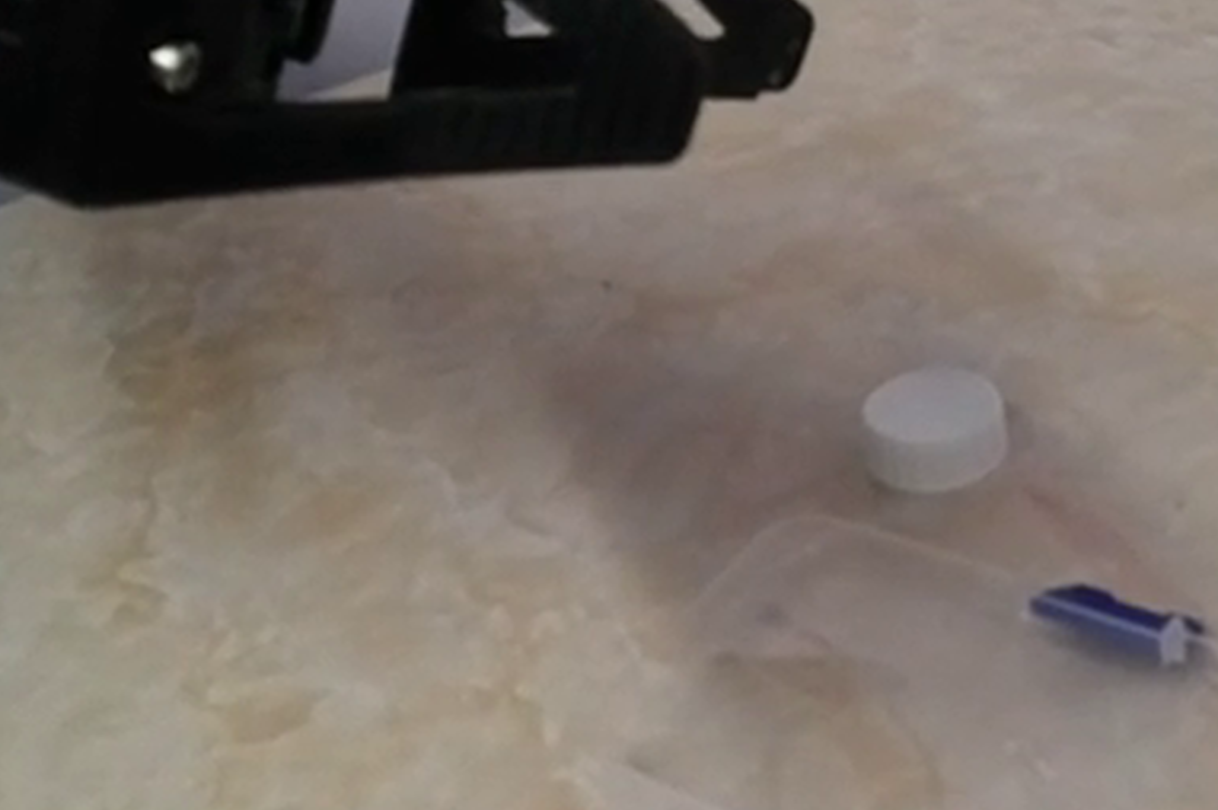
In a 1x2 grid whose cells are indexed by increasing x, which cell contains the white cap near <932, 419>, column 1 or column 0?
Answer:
column 1
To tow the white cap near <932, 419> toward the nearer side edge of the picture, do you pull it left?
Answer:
no
